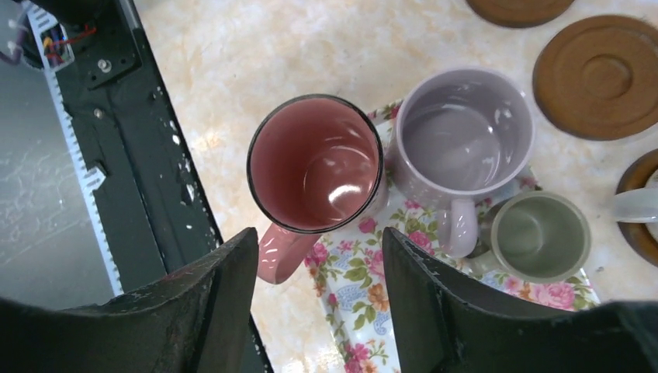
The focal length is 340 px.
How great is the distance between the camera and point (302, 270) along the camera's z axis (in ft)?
1.06

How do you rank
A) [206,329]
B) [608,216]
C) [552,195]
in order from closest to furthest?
[206,329]
[552,195]
[608,216]

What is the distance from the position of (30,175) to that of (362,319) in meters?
0.41

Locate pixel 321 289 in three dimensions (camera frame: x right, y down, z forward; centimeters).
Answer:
(-0.7, 9.2, 30.7)

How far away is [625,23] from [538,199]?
184 millimetres

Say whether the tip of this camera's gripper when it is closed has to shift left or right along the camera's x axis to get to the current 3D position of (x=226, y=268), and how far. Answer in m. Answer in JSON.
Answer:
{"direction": "left", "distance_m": 0.027}

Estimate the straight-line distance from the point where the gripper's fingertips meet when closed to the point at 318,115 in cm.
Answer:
10.6

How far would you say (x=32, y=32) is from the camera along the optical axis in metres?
0.41

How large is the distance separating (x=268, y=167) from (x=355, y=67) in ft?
0.52

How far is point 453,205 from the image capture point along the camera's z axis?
0.23 m

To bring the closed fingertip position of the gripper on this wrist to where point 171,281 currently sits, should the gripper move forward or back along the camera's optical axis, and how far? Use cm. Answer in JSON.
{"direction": "back", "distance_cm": 6.1}

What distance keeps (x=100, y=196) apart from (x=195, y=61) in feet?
0.59

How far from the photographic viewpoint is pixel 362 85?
33.1 centimetres

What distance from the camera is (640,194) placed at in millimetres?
234

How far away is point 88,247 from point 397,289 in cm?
37.5

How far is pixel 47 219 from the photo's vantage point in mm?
373

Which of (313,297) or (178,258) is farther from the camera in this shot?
(178,258)

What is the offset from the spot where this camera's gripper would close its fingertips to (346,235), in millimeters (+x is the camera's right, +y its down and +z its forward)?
(20, 23, 167)

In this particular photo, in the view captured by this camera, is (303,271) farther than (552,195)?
Yes

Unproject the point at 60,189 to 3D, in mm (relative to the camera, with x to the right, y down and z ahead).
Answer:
(-304, 1, 374)

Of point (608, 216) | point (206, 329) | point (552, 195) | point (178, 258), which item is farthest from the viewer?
point (178, 258)

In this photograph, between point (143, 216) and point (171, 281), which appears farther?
point (143, 216)

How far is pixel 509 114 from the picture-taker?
0.24 meters

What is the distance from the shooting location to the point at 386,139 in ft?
1.03

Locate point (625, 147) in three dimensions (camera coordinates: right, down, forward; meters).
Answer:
(0.255, -0.036, 0.285)

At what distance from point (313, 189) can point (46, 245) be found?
1.021 ft

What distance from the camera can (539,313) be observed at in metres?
0.06
